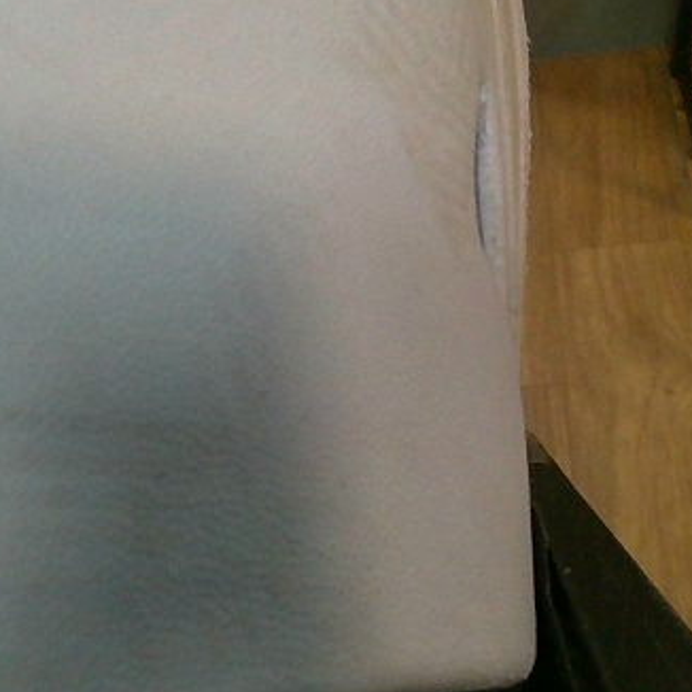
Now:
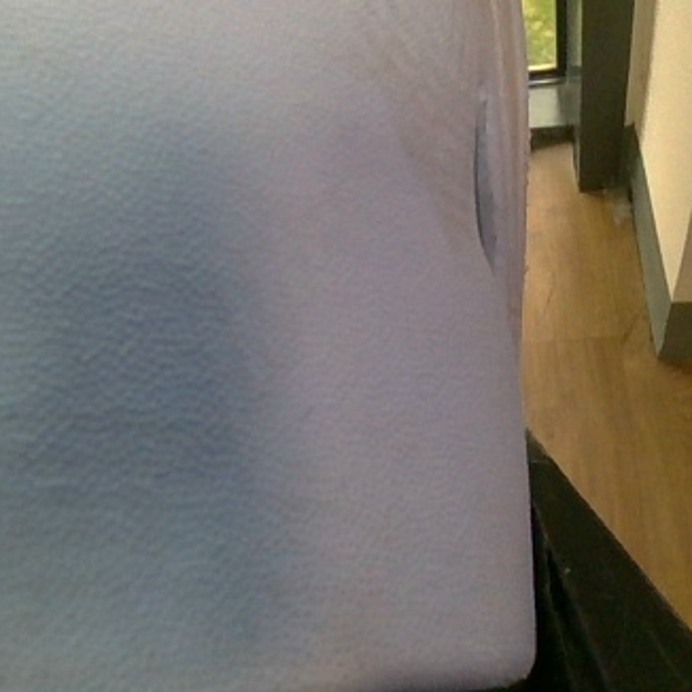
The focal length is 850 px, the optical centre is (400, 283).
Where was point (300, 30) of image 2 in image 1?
moved
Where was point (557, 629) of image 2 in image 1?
on the gripper
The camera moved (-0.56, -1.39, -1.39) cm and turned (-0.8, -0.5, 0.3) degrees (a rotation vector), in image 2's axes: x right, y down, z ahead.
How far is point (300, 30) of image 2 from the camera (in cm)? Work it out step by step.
Match in image 1: it moved, so can't triangulate
Estimated depth: about 6.2 cm
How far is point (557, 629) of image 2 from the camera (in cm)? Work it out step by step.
Match in image 1: it moves with the camera, so can't triangulate
Estimated depth: about 6.8 cm
